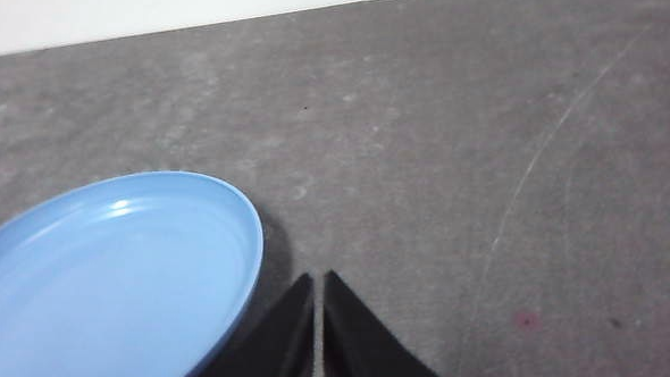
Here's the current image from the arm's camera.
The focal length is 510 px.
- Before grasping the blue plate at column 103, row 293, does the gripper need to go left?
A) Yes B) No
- A
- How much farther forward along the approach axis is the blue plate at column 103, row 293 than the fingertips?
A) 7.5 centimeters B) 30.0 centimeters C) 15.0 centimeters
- C
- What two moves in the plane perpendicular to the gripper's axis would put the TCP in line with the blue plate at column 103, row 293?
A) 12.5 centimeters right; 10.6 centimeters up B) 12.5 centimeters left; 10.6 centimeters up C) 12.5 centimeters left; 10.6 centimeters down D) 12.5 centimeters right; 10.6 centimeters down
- C
